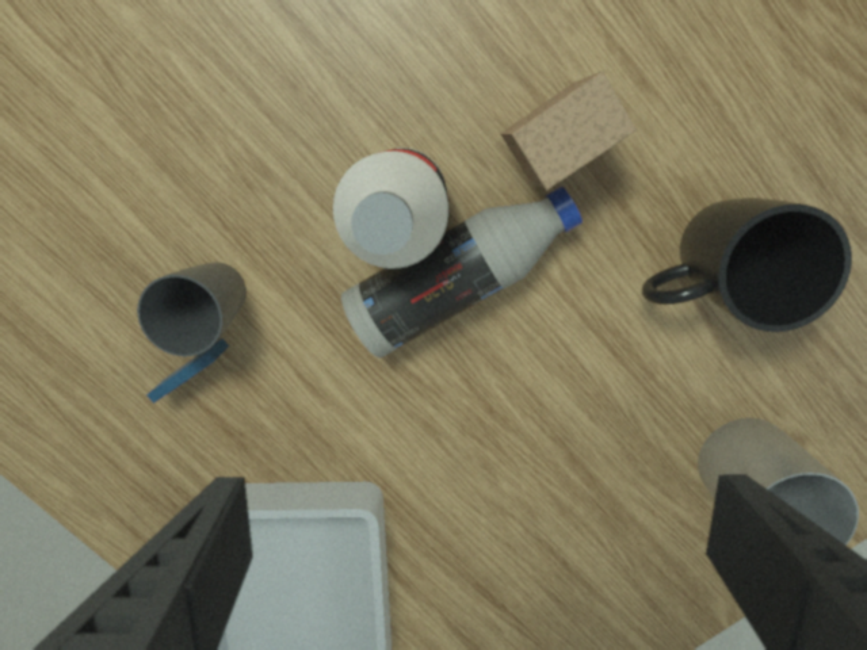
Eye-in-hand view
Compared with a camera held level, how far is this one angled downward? 73°
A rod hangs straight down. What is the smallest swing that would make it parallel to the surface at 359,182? 30°
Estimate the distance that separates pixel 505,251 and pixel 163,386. 279 millimetres
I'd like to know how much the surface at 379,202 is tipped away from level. 1°
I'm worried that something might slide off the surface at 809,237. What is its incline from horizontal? 88°
